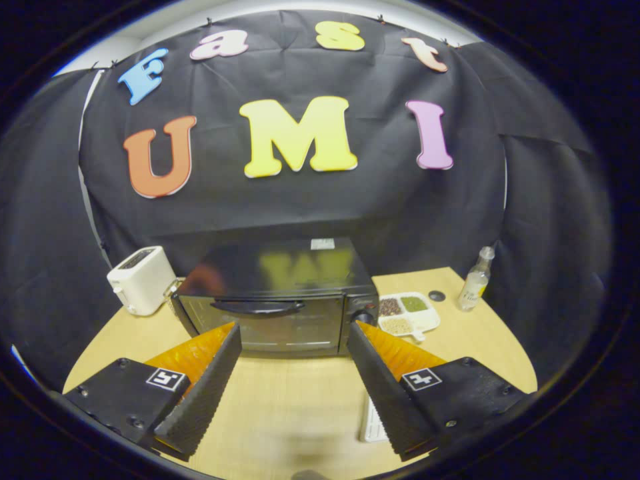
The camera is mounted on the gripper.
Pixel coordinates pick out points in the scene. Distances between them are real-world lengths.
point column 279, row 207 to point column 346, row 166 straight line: 26 centimetres
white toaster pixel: column 141, row 280
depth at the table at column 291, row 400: 27 centimetres
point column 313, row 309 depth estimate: 30 centimetres
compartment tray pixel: column 408, row 313
